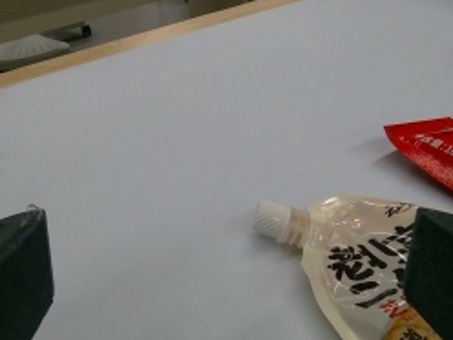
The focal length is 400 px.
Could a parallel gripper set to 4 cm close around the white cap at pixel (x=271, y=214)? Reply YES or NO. YES
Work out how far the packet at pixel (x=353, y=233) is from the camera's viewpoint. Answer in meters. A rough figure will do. Looks like 0.21 m.
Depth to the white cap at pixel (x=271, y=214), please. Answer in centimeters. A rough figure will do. Its depth is about 20 cm.
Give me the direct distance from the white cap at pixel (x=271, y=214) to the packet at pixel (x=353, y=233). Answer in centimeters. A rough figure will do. Roughly 5 cm.
